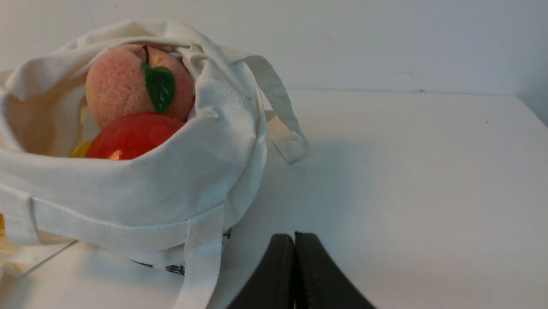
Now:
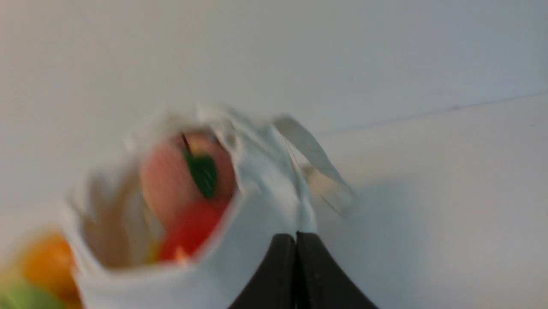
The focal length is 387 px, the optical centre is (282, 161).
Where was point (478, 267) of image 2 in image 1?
[415, 232]
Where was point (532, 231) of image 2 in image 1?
[470, 210]
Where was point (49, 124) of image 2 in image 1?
out of view
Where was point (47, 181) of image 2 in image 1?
out of view
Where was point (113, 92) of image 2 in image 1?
out of view
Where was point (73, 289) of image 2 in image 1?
out of view
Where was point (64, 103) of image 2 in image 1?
out of view
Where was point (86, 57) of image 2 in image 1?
out of view
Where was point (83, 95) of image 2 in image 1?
out of view
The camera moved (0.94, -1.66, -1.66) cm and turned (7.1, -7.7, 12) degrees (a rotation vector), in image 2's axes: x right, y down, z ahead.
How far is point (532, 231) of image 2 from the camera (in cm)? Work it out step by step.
In image 1: (470, 210)
Lens distortion: small
With the camera's turn undone = (470, 210) rotated by (-7.1, 7.7, -12) degrees = (555, 215)
Disparity in x = 555 - 532 = 23 px
Pixels from centre = 555 - 282 = 273 px
Depth = (focal length · move right - pixels from centre · move ahead) / disparity = (387 · 0.94 - 273 · (-1.66)) / 23 = (363.78 - (-453.18)) / 23 = 816.96 / 23 = 35.5 cm
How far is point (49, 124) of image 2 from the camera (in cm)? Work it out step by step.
In image 1: out of view, so can't triangulate
Depth ≈ 59.7 cm
